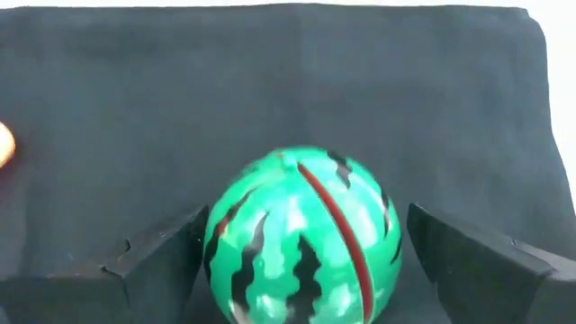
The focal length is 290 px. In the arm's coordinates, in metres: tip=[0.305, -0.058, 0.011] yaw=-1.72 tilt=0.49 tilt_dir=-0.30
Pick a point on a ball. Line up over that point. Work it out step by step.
Ball: pixel (301, 238)
Where the gripper would land: (315, 214)
Error right in the image ~ -0.009 m
Error up in the image ~ -0.004 m
Image right, in the arm's axes = (cos(yaw), sin(yaw)) = (cos(-1.72), sin(-1.72)) = (-0.149, -0.989)
Image up, in the arm's axes = (-sin(yaw), cos(yaw)) = (0.989, -0.149)
Move = error right * image right + error up * image up = -0.009 * (-0.149, -0.989) + (-0.004) * (0.989, -0.149) = (-0.003, 0.009) m
Target = tip + move = (0.305, -0.058) + (-0.003, 0.009) = (0.302, -0.049) m
Length of the move = sqrt((-0.003)**2 + 0.009**2) = 0.009 m
Already lined up (within 0.02 m)? 0.009 < 0.02, so yes
